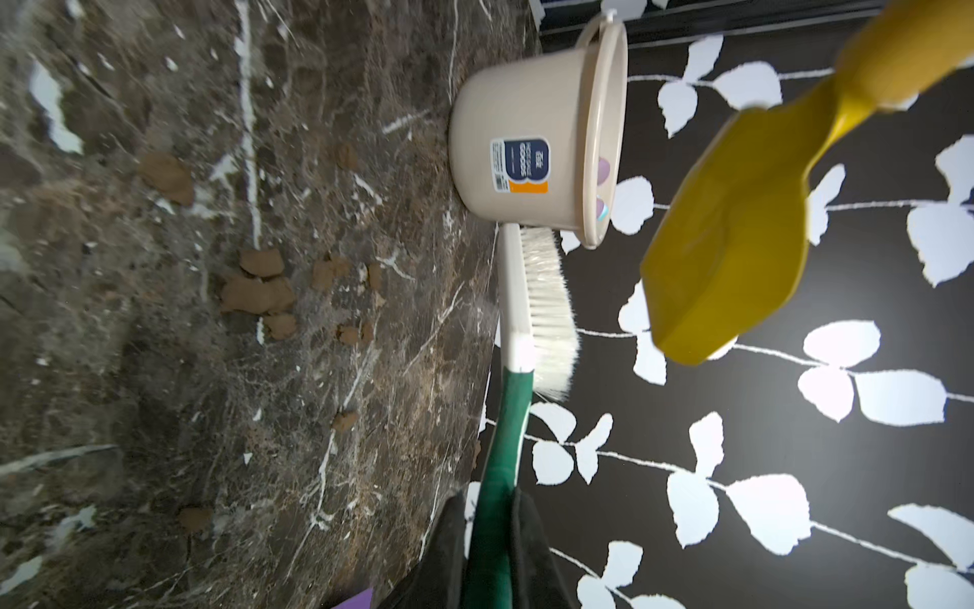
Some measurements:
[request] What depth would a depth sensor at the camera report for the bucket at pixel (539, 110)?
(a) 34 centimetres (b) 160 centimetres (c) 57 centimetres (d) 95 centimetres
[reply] (a)
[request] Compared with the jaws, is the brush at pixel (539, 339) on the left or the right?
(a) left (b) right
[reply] (b)
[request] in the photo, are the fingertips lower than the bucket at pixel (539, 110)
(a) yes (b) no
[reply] (a)
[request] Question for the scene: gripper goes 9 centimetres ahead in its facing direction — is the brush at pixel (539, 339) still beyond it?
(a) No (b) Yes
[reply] (a)
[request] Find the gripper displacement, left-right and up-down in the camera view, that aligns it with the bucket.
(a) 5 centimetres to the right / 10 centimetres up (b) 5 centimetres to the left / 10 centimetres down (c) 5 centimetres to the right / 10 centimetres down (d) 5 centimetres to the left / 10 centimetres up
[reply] (a)
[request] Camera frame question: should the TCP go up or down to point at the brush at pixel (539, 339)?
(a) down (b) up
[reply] (b)
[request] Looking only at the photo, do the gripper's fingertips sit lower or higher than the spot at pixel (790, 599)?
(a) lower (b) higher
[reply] (b)
